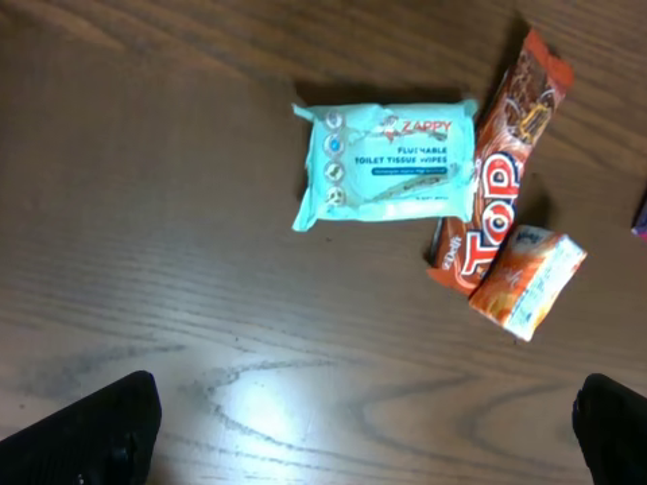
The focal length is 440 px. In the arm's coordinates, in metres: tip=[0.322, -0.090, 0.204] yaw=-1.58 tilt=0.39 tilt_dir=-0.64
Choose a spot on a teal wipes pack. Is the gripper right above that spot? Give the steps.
Teal wipes pack: pixel (390, 154)
Where the gripper would land: (291, 248)
Offset right in the image ≈ 0.059 m
Offset up in the image ≈ 0.063 m
Image right, in the arm's axes = (cos(yaw), sin(yaw)) = (cos(-1.58), sin(-1.58)) = (-0.009, -1.000)
Image up, in the arm's axes = (-sin(yaw), cos(yaw)) = (1.000, -0.009)
Move = offset right · image right + offset up · image up = 0.059 · (-0.009, -1.000) + 0.063 · (1.000, -0.009) = (0.062, -0.060) m
Goal = tip + move = (0.322, -0.090) + (0.062, -0.060) = (0.384, -0.150) m
Length of the move = √(0.062² + (-0.060)²) = 0.086 m
Lined up (within 0.02 m)? 0.086 ≥ 0.02, so no
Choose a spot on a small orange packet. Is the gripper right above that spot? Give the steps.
Small orange packet: pixel (533, 268)
Where the gripper would land: (291, 248)
Offset right in the image ≈ 0.151 m
Offset up in the image ≈ -0.010 m
Image right, in the arm's axes = (cos(yaw), sin(yaw)) = (cos(-1.58), sin(-1.58)) = (-0.009, -1.000)
Image up, in the arm's axes = (-sin(yaw), cos(yaw)) = (1.000, -0.009)
Move = offset right · image right + offset up · image up = 0.151 · (-0.009, -1.000) + (-0.010) · (1.000, -0.009) = (-0.011, -0.151) m
Goal = tip + move = (0.322, -0.090) + (-0.011, -0.151) = (0.311, -0.241) m
Length of the move = √((-0.011)² + (-0.151)²) = 0.151 m
Lined up (within 0.02 m)? 0.151 ≥ 0.02, so no
